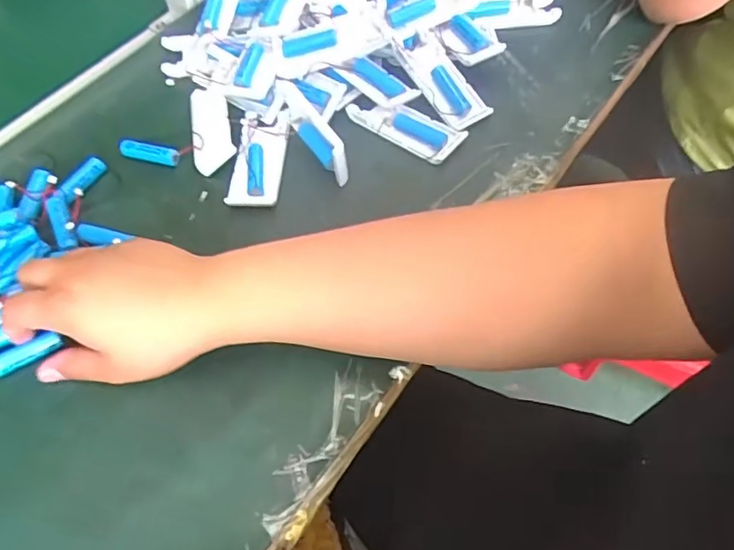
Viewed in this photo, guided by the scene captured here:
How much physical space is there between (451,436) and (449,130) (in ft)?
0.96

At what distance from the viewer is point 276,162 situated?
18.60 inches

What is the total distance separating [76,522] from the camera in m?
0.35

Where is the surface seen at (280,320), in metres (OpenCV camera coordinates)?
(-0.054, 0.028, 0.359)

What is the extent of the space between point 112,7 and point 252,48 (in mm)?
718

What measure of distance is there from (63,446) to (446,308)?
0.853ft

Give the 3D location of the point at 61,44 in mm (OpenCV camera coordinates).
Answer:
(-614, -463, 1155)

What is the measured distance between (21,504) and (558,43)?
574mm

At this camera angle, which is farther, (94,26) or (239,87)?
(94,26)

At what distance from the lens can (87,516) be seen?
0.35 metres

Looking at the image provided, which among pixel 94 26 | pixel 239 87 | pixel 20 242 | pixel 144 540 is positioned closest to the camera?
pixel 144 540

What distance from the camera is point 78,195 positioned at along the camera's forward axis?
18.22 inches

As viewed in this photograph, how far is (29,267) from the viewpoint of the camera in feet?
1.27

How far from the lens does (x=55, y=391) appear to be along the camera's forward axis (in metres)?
0.38

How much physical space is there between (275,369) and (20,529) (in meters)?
0.18

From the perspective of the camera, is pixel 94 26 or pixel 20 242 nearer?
pixel 20 242

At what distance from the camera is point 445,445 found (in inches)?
22.32

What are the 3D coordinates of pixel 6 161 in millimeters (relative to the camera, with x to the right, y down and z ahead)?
(-307, -97, 490)

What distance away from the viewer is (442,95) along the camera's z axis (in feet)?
1.62

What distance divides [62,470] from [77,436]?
0.070ft

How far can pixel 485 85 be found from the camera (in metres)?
0.52

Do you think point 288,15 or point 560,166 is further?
point 288,15

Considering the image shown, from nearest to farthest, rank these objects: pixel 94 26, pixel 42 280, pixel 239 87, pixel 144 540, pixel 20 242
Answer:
1. pixel 144 540
2. pixel 42 280
3. pixel 20 242
4. pixel 239 87
5. pixel 94 26
